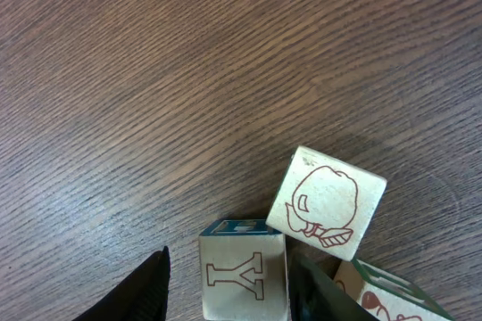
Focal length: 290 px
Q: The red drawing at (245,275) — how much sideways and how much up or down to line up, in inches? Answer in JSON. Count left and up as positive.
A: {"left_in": -0.2, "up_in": -0.2}
